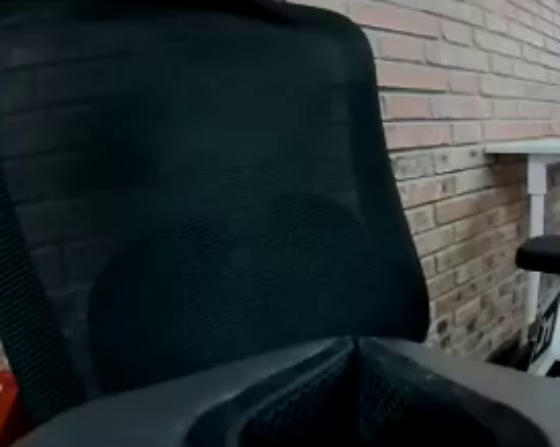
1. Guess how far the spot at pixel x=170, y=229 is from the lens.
It's 12.7 inches away.
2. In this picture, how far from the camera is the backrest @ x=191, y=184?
13.3 inches.
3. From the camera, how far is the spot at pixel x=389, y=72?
It's roughly 23.0 inches from the lens.
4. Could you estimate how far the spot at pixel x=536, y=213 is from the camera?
The spot at pixel x=536, y=213 sits about 23.6 inches away.
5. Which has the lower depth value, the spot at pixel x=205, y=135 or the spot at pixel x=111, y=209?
It's the spot at pixel x=111, y=209.
